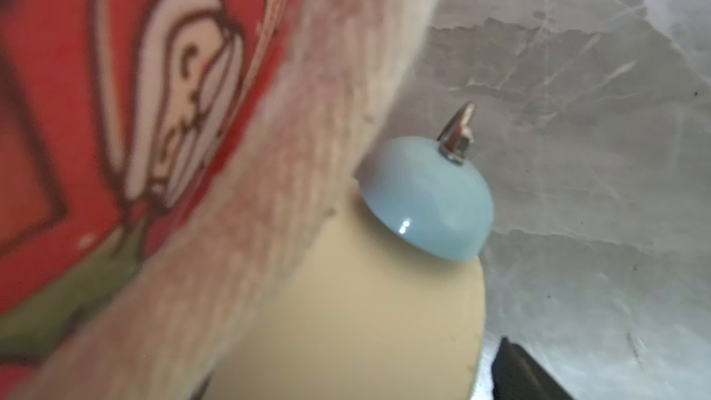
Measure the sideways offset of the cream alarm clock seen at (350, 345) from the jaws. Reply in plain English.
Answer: From here, 0.1 inches right.
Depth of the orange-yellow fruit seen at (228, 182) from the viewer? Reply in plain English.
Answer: I can't find the orange-yellow fruit in this picture.
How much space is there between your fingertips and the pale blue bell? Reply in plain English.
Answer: The fingertips are 1.9 inches from the pale blue bell.
